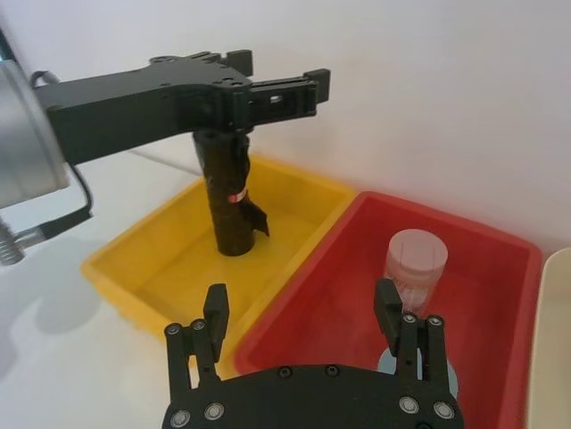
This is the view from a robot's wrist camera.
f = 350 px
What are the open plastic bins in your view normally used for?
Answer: Holding and sorting items
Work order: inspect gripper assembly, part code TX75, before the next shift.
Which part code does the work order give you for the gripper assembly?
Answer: The work order gives the part code TX75.
Assess if the bins @ (x=178, y=241) is at a larger distance from the camera than point (x=501, y=249). True or false?
Answer: True.
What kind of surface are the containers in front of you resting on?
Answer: They are resting on a plain white surface.
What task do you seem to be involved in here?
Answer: Sorting objects into bins
